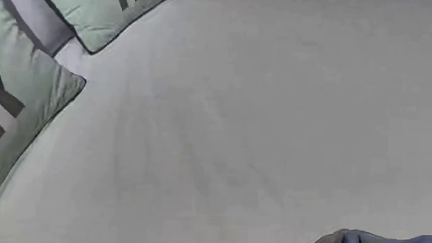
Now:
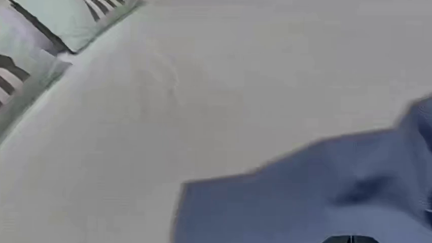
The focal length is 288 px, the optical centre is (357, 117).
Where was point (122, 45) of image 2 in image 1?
[161, 81]
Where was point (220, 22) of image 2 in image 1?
[330, 109]
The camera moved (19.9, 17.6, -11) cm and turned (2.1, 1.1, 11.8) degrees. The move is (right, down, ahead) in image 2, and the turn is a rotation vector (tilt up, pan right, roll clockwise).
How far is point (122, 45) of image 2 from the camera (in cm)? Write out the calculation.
Same point in image 1: (161, 81)
Lens distortion: too large to triangulate
Estimated depth ≈ 47.4 cm
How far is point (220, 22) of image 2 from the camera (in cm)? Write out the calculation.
Same point in image 1: (330, 109)
Lens distortion: too large to triangulate
Estimated depth ≈ 45.0 cm
